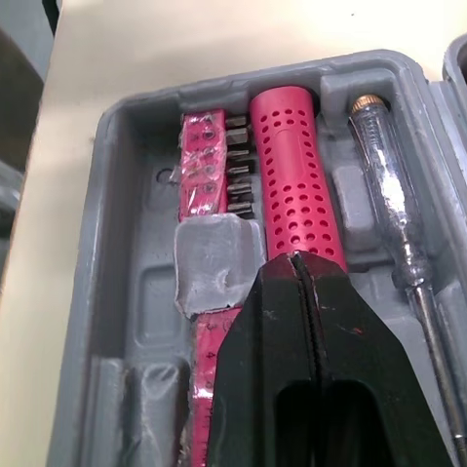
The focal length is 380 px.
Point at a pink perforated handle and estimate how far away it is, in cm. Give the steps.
Pixel: (293, 184)
Endpoints: (263, 188), (325, 176)
Span in the image = √((325 - 263)² + (188 - 176)²) = 63 px
True span ≈ 2.0 cm
Depth = focal length × true span / span in the image = 380 × 2.0 / 63 = 12.1 cm
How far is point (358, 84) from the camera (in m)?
0.131
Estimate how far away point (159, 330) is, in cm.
11.9
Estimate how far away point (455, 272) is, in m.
0.097
